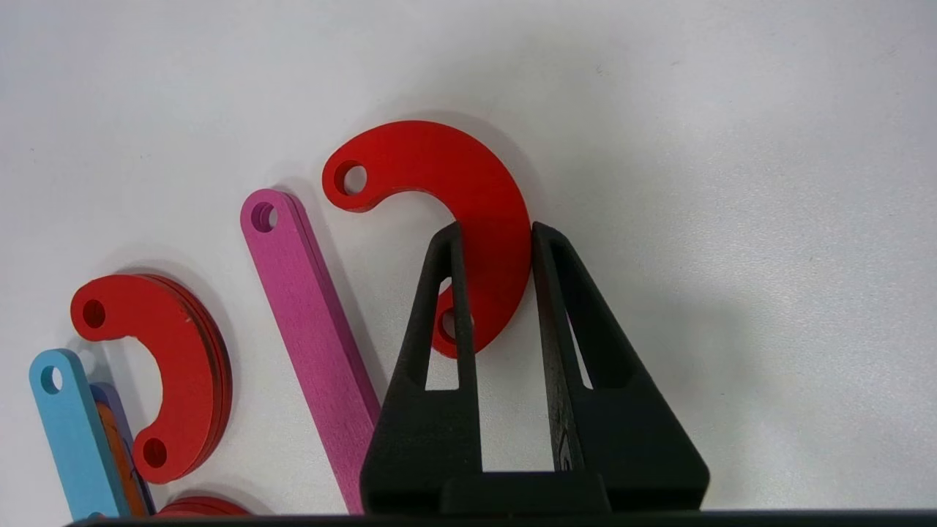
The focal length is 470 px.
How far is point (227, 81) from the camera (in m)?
0.141
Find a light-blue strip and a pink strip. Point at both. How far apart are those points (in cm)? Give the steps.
Light-blue strip: pixel (69, 432), depth ≈ 14.6 cm
Pink strip: pixel (307, 314), depth ≈ 13.0 cm
Difference in the image plane ≈ 8.9 cm
Depth difference = 14.6 - 13.0 = 1.6 cm
Straight-line distance = √(difference in the image plane² + depth difference²) = √(8.9² + 1.6²) = 9.0 cm
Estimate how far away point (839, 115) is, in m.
0.100
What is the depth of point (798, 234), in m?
0.103
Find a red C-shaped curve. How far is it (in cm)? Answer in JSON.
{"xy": [469, 190], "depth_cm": 11.6}
